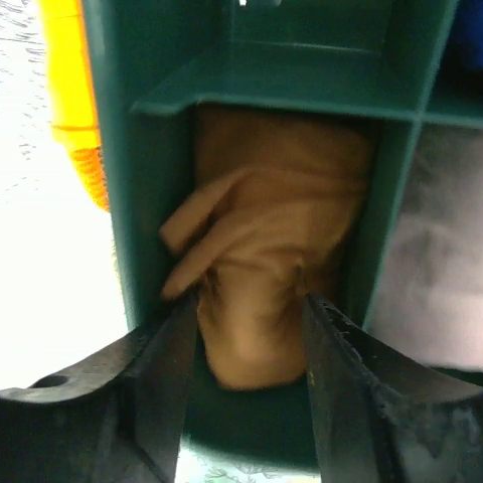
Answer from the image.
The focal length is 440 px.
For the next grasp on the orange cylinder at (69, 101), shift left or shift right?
left
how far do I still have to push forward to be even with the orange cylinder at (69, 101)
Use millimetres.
31
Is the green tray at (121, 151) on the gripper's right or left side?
left
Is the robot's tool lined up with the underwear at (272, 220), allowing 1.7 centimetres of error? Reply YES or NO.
NO
